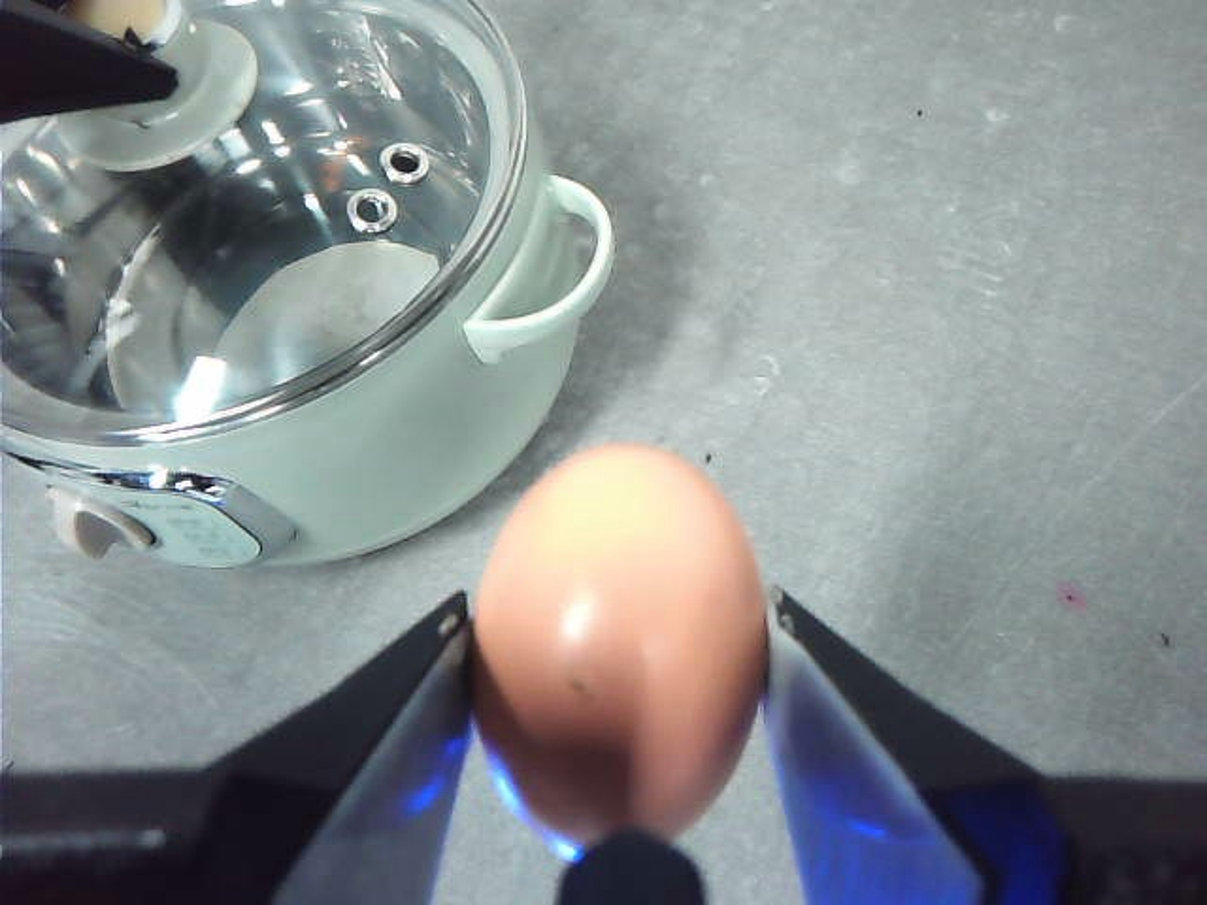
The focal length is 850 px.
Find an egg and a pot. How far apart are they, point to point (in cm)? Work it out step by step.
Egg: at (617, 608), depth ≈ 10.4 cm
Pot: at (298, 281), depth ≈ 42.4 cm
Gap across the image ≈ 18.9 cm
Depth gap = 42.4 - 10.4 = 32.0 cm
Total distance = √(gap across the image² + depth gap²) = √(18.9² + 32.0²) = 37.2 cm
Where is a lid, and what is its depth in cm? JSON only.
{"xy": [219, 246], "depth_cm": 41.5}
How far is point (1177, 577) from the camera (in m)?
0.347
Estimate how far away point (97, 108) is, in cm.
25.7
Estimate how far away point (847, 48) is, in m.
0.500
